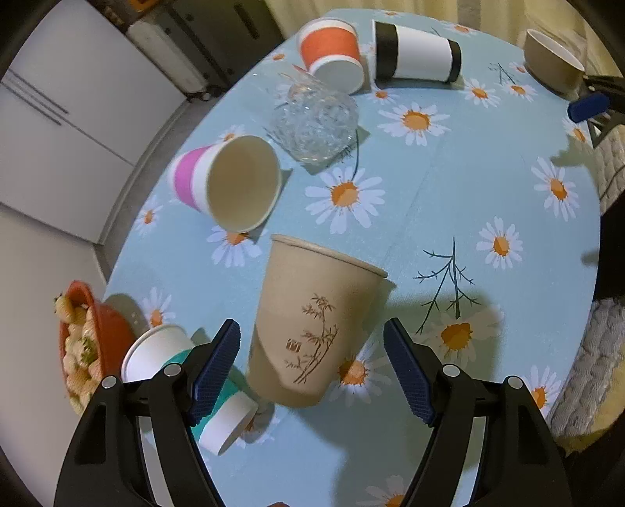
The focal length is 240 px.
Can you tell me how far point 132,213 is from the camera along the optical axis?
1007 mm

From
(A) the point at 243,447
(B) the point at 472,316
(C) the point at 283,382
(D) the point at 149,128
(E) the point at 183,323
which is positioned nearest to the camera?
(C) the point at 283,382

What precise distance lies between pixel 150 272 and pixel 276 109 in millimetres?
222

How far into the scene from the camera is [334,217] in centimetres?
18.5

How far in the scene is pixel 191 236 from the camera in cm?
22.5

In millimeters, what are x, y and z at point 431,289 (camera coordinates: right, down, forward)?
(81, 20, 151)

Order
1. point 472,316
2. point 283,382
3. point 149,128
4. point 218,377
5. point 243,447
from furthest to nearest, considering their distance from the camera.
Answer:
point 149,128 > point 243,447 > point 472,316 > point 283,382 > point 218,377

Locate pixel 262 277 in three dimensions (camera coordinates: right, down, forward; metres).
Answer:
(-0.041, 0.014, 0.190)

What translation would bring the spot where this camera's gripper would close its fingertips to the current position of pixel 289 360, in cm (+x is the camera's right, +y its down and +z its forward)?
(-1.2, 1.5, -1.9)

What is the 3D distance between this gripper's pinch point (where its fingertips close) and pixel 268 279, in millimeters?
35

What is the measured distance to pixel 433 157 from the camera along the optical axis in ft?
0.564

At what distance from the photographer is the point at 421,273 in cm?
15.6

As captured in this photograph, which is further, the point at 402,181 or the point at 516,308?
the point at 402,181

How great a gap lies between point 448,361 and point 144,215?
369 millimetres

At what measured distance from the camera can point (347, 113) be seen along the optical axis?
0.557 ft

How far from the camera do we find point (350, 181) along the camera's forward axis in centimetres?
18.8

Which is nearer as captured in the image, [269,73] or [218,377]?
[218,377]

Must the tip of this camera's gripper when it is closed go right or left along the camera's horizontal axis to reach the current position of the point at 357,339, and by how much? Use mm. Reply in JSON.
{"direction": "right", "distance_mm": 30}

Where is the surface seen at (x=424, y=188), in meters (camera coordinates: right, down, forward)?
(0.087, -0.057, 0.169)

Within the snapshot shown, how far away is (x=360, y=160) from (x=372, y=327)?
0.441 feet

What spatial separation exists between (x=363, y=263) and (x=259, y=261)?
10.8 centimetres

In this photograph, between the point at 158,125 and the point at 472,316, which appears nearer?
the point at 472,316

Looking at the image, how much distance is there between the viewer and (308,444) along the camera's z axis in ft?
0.481

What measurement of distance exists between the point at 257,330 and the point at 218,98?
1.372 metres

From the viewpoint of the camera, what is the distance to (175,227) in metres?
0.237

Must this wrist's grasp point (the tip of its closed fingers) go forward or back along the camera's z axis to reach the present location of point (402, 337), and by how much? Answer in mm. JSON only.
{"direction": "back", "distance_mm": 33}

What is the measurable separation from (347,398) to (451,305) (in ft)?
0.318
